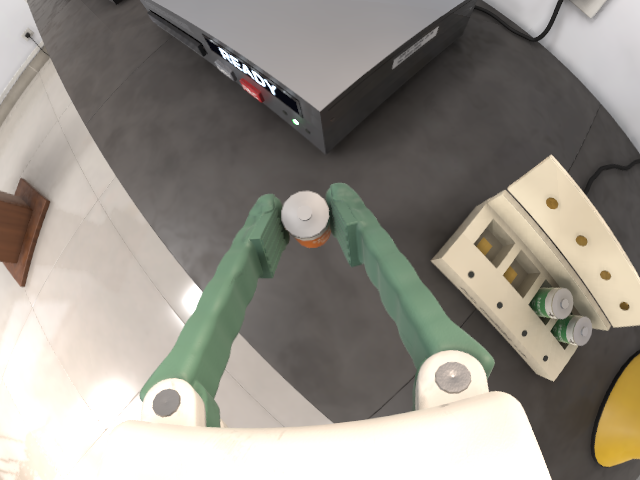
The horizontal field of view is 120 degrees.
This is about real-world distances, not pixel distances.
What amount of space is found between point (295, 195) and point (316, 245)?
44mm

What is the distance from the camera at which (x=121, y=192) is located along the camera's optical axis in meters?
1.18

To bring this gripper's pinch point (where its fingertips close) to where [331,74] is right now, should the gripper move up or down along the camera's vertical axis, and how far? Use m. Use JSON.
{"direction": "up", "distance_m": 0.107}

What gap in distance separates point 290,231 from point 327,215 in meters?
0.02

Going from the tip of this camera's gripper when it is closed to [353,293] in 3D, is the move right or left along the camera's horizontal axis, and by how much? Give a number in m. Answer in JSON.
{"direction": "right", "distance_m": 0.037}

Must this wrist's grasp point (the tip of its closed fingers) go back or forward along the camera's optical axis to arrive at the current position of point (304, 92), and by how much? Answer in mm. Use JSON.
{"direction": "forward", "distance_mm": 26}

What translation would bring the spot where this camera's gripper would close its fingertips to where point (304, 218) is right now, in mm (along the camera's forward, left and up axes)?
(-18, 1, -4)

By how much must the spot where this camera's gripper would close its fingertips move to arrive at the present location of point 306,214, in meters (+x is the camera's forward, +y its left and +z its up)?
(-0.017, 0.000, -0.001)

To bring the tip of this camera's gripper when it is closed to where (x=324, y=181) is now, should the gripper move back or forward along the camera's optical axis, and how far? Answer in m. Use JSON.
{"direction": "forward", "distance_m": 0.104}

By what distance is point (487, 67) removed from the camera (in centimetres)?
28.6

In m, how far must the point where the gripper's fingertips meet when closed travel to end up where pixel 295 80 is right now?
0.11

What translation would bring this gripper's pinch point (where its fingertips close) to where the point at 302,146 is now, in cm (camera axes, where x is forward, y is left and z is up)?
(11.0, 0.9, 7.6)

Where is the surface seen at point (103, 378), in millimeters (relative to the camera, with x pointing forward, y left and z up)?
(1068, 1005, -643)

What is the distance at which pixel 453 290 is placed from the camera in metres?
0.26

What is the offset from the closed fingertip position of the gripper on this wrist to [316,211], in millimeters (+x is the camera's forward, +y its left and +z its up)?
(-15, -6, 0)

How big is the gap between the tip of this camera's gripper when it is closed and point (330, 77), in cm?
10.9

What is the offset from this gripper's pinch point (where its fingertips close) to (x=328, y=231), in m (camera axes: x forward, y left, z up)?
(0.008, -0.013, -0.010)

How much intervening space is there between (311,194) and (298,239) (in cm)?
2.7

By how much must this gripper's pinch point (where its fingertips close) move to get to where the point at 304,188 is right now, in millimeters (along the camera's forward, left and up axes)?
(104, 7, 33)

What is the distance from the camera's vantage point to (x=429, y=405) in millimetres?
60
